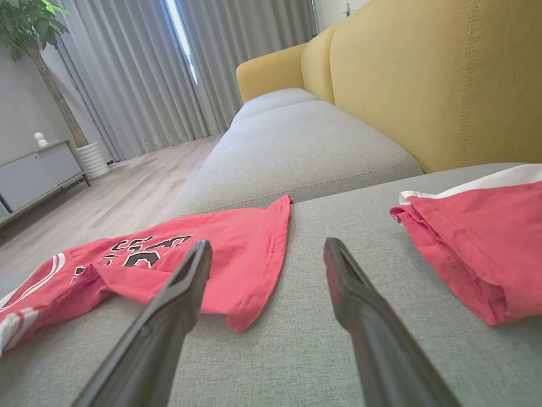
How far off is the yellow backrest at [467, 74] from whoever took this picture? Roughly is fine.
Answer:
The camera is 18 inches from the yellow backrest at [467, 74].
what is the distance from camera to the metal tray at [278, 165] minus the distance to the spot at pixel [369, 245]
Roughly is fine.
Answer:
I don't see a metal tray.
